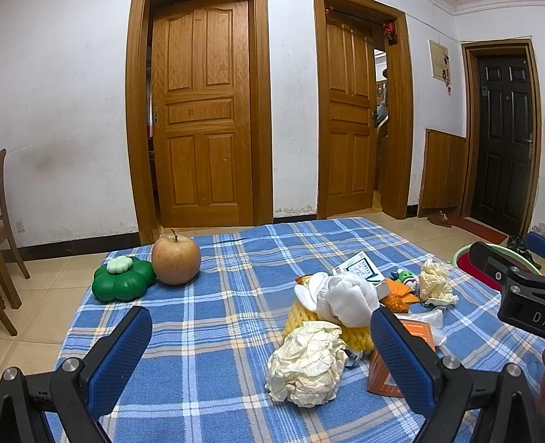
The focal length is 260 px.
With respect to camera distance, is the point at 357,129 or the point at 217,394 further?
the point at 357,129

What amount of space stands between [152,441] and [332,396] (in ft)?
0.44

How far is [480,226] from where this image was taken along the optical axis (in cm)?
206.5

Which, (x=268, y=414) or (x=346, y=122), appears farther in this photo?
(x=346, y=122)

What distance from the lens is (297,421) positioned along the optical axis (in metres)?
0.14

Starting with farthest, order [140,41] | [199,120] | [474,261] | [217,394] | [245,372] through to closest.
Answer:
[199,120] > [140,41] > [245,372] > [217,394] > [474,261]

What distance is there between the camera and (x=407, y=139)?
79.82 inches

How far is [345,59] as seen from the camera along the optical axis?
76.43 inches

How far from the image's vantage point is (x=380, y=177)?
2617 mm

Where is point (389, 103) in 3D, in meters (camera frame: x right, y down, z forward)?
(1.110, -1.129, 2.102)

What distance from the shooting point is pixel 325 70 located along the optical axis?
64.92 inches

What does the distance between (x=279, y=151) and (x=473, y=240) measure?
71.94 inches

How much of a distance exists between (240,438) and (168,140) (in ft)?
6.72

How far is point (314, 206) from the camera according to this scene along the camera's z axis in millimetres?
1973

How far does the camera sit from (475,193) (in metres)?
2.30

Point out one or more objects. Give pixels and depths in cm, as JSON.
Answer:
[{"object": "green flower-shaped container", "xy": [122, 282], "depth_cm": 27.4}, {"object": "white cloth", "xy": [344, 298], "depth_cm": 18.0}, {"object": "crumpled cream paper ball", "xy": [306, 363], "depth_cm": 14.9}, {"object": "apple", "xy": [176, 259], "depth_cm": 30.0}]

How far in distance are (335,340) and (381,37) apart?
2.83 metres

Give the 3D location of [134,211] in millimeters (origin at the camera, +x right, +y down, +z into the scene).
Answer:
(-946, -76, 1608)
